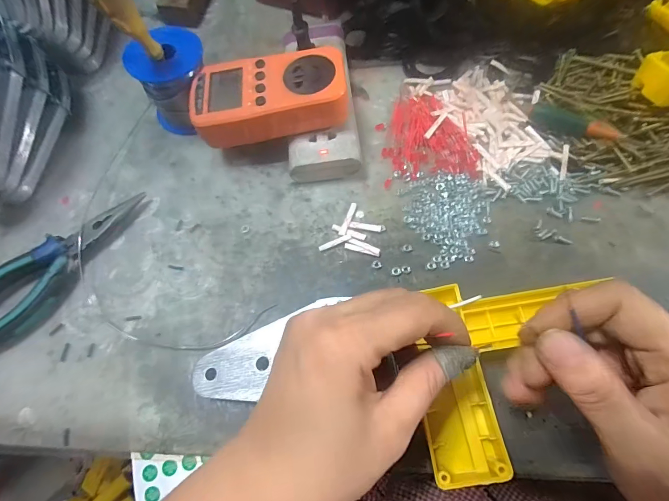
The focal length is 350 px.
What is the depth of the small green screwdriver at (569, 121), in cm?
30.8
